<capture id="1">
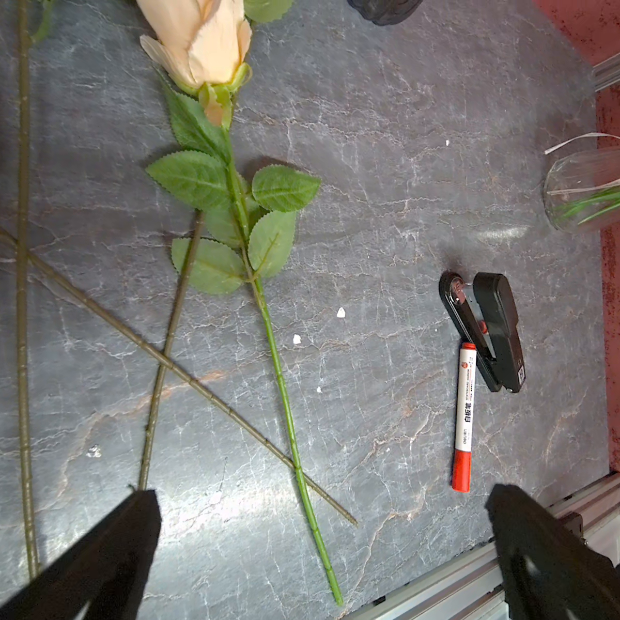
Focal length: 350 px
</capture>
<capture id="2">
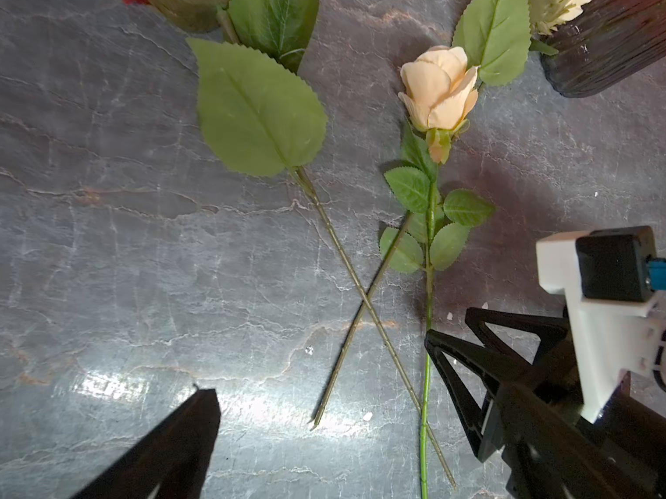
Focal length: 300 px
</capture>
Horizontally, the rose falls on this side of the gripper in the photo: right
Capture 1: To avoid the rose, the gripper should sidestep right.
